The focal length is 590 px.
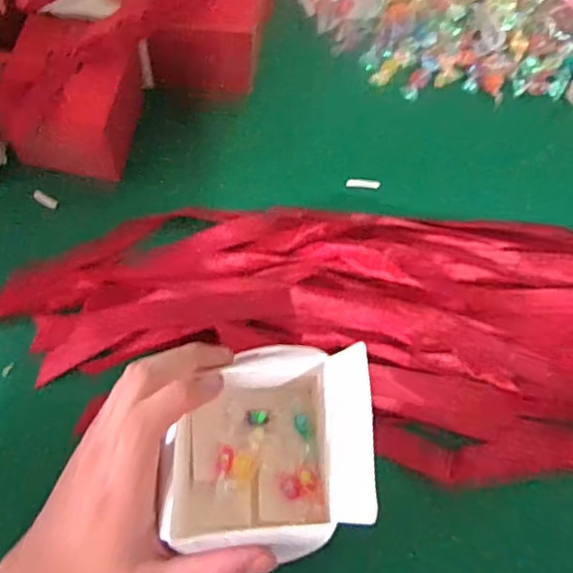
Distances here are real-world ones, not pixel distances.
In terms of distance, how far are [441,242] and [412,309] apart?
0.053 meters

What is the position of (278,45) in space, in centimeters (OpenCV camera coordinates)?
(-0.9, -20.8, 48.8)

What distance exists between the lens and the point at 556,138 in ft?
1.681

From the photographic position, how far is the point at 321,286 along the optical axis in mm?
414

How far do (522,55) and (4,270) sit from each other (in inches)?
17.66

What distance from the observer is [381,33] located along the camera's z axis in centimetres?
49.6

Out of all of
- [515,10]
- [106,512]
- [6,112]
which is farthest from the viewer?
[515,10]

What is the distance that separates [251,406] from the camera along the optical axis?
40.0cm

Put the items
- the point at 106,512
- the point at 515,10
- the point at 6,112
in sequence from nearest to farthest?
the point at 106,512
the point at 6,112
the point at 515,10

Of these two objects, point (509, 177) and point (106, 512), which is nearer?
point (106, 512)

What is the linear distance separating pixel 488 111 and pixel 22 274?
393 mm

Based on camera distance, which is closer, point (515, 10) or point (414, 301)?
point (414, 301)

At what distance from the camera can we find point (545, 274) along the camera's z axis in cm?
43.6

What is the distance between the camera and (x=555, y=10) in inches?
19.61

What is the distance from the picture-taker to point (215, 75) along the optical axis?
453 millimetres

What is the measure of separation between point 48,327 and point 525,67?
16.91 inches

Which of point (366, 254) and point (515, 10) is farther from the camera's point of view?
point (515, 10)

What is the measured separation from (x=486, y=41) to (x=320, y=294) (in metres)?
0.270

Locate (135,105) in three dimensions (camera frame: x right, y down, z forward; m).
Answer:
(-0.120, -0.144, 0.440)

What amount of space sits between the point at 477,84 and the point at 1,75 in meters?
0.377

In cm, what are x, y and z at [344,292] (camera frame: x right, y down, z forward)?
(3.5, 0.1, 41.5)

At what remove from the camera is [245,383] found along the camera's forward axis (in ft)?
1.150

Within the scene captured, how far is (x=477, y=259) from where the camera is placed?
42.8 centimetres
